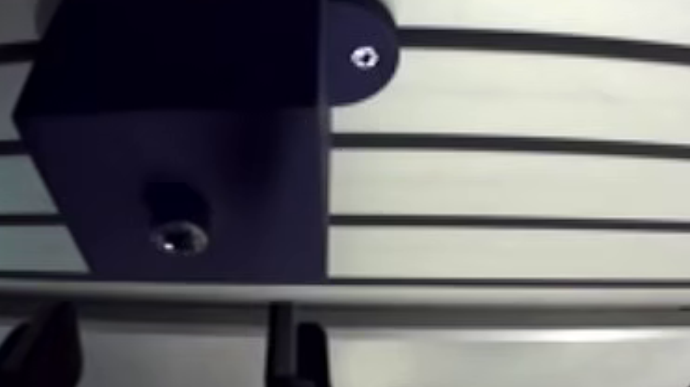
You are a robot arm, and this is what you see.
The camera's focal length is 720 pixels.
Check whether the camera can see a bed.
no
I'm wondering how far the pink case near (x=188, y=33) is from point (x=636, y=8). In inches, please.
not in frame
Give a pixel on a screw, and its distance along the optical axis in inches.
(x=365, y=58), 8.7 in
